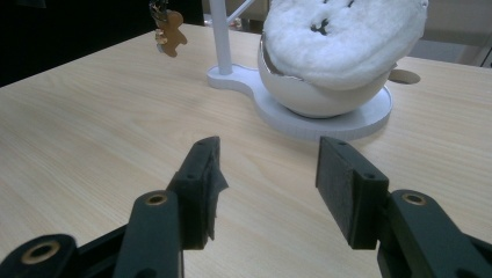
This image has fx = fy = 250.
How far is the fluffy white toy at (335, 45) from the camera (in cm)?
21.8
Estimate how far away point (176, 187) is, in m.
0.071
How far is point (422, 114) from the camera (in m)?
0.295
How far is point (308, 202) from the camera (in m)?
0.209
